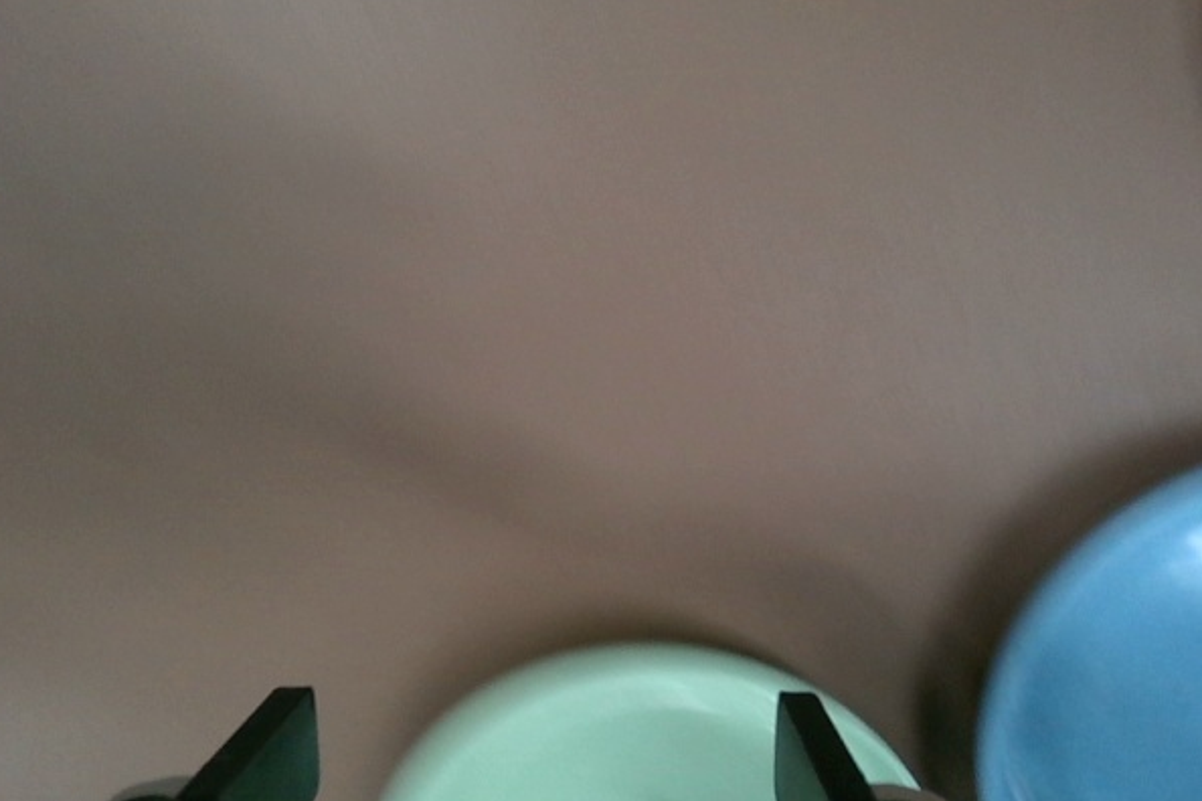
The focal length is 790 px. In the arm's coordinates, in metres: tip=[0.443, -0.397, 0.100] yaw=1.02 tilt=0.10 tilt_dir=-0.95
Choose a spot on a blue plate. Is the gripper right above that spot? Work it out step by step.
Blue plate: at (1107, 725)
Spot straight below the gripper: (577, 562)
Gap right in the image ≈ 0.183 m
Gap up in the image ≈ -0.058 m
Image right, in the arm's axes = (cos(yaw), sin(yaw)) = (cos(1.02), sin(1.02)) = (0.523, 0.852)
Image up, in the arm's axes = (-sin(yaw), cos(yaw)) = (-0.852, 0.523)
Move = gap right × image right + gap up × image up = 0.183 × (0.523, 0.852) + (-0.058) × (-0.852, 0.523) = (0.145, 0.126) m
Goal = tip + move = (0.443, -0.397) + (0.145, 0.126) = (0.588, -0.271) m
Length of the move = √(0.145² + 0.126²) = 0.192 m
Lined up (within 0.02 m)? 0.192 ≥ 0.02, so no
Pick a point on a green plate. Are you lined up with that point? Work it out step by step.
Green plate: at (599, 783)
Spot straight below the gripper: (577, 562)
Gap right in the image ≈ 0.006 m
Gap up in the image ≈ -0.083 m
Image right, in the arm's axes = (cos(yaw), sin(yaw)) = (cos(1.02), sin(1.02)) = (0.523, 0.852)
Image up, in the arm's axes = (-sin(yaw), cos(yaw)) = (-0.852, 0.523)
Move = gap right × image right + gap up × image up = 0.006 × (0.523, 0.852) + (-0.083) × (-0.852, 0.523) = (0.074, -0.038) m
Goal = tip + move = (0.443, -0.397) + (0.074, -0.038) = (0.517, -0.435) m
Length of the move = √(0.074² + (-0.038)²) = 0.083 m
Lined up (within 0.02 m)? 0.083 ≥ 0.02, so no
